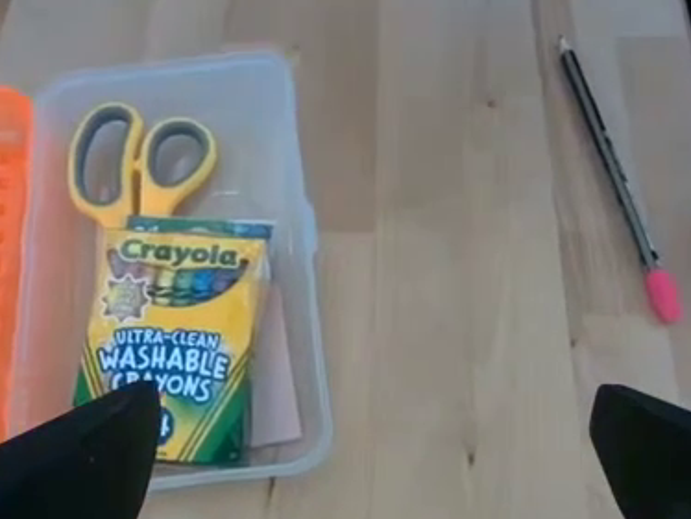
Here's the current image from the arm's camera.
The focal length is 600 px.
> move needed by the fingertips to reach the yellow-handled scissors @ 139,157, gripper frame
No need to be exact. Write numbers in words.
Left: eleven centimetres, up: three centimetres, forward: twenty-three centimetres.
